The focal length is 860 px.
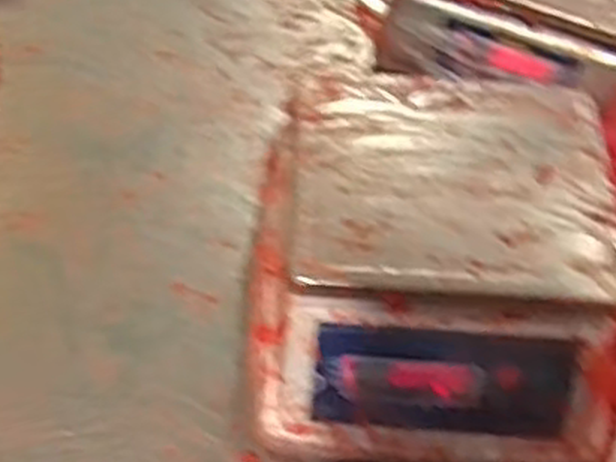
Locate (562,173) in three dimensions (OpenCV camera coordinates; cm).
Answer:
(16.4, -3.8, 57.2)

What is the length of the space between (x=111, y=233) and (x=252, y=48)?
0.24 m

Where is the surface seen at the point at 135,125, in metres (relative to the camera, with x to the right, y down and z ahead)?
(-0.154, -0.095, 0.756)

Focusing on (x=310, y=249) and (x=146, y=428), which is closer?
(x=310, y=249)

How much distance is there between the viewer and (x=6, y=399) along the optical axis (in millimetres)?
618

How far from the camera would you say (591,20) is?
2.317ft

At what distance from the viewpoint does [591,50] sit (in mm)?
719

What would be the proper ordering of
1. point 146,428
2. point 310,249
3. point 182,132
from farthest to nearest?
point 182,132 → point 146,428 → point 310,249

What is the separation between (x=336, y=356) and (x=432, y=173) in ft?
0.43

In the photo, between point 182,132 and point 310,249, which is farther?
point 182,132

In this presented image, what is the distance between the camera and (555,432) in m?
0.58

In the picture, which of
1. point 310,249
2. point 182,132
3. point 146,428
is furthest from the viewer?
point 182,132

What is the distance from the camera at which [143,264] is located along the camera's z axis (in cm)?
68.5

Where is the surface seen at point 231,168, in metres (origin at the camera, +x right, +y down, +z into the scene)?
(-0.067, -0.054, 0.736)

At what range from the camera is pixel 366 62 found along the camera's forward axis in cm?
80.3

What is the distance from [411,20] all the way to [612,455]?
384 millimetres

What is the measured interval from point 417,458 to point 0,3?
58.5 centimetres

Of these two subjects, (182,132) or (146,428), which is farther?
(182,132)

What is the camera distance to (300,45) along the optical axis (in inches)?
32.21

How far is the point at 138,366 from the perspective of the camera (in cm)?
64.0

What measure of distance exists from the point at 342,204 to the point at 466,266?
0.08m

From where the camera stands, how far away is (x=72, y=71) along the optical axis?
781mm
